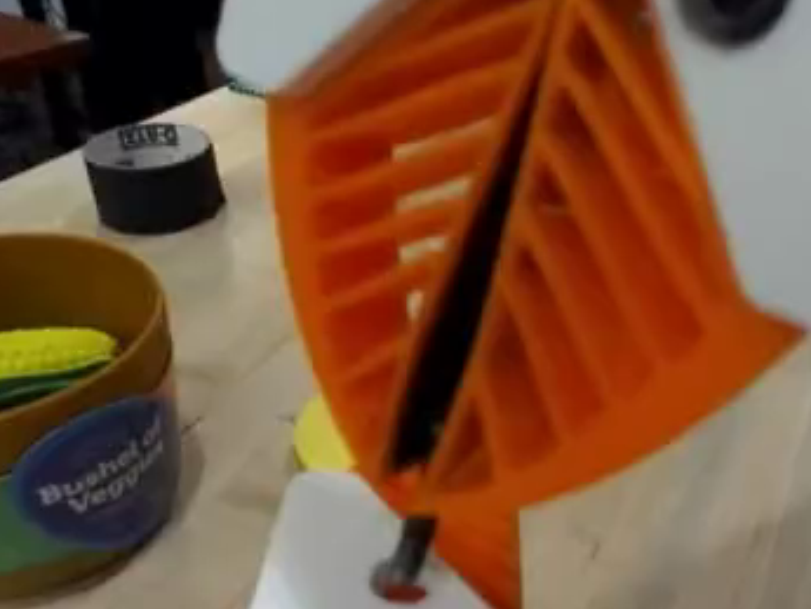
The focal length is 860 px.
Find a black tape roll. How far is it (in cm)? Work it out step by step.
Position in the image: (151, 161)
Endpoints: (94, 192), (215, 163)
Apparent size = √((215 - 94)² + (192 - 163)²) = 124 px
Real size ≈ 8.1 cm
Depth = focal length × real size / apparent size = 860 × 8.1 / 124 = 56.2 cm
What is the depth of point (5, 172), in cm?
275.1
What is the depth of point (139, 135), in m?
0.619
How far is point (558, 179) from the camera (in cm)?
11.9
